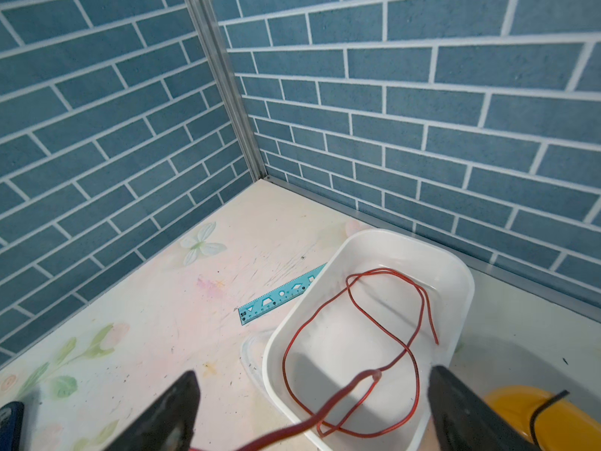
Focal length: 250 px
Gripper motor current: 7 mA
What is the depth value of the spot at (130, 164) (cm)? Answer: 50.9 centimetres.
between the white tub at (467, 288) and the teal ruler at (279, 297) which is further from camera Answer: The teal ruler.
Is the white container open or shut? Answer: The white container is open at the top.
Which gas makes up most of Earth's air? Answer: Nitrogen makes up most of Earth's air.
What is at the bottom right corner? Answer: A yellow-orange object with a black strip
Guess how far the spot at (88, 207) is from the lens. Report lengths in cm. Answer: 48.3 centimetres.
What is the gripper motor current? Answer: The gripper motor current is 7 mA.
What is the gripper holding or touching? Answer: A red wire or cord
